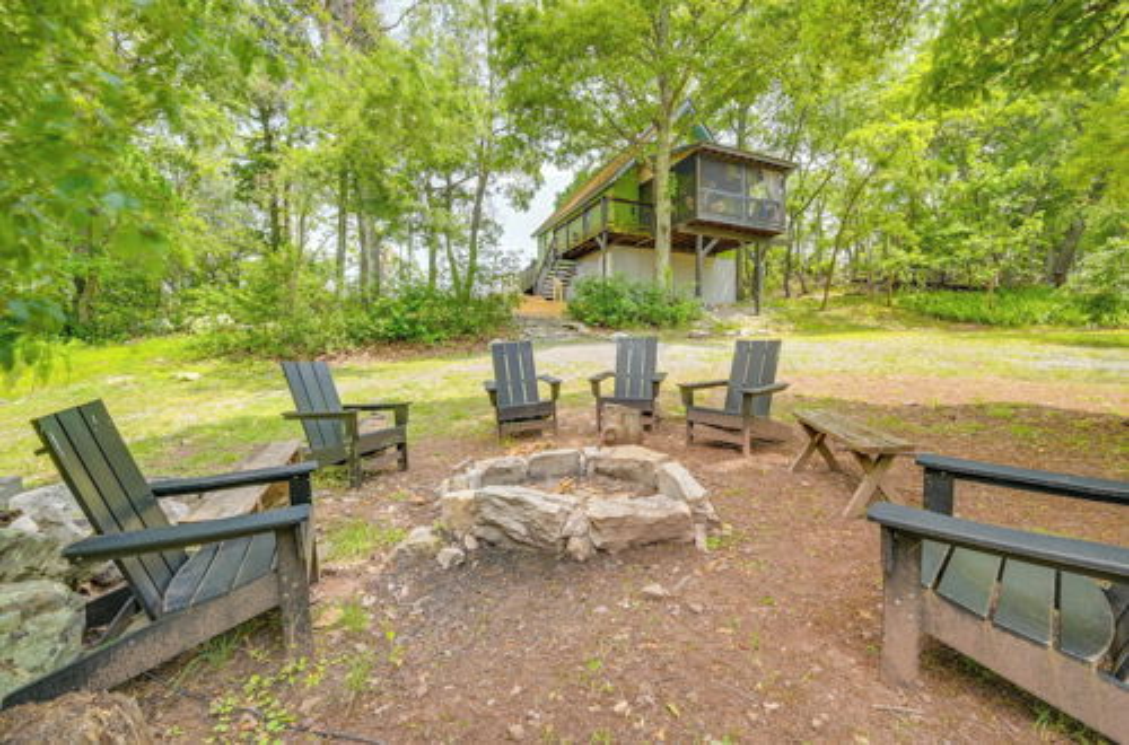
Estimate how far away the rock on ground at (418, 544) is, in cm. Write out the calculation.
Endpoints: (395, 545), (441, 545)
True size ≈ 26.2 cm
Apparent size = 441 - 395 = 46 px
Focal length ≈ 460 px
Distance = focal length · true size / apparent size = 460 · 26.2 / 46 = 262.0 cm
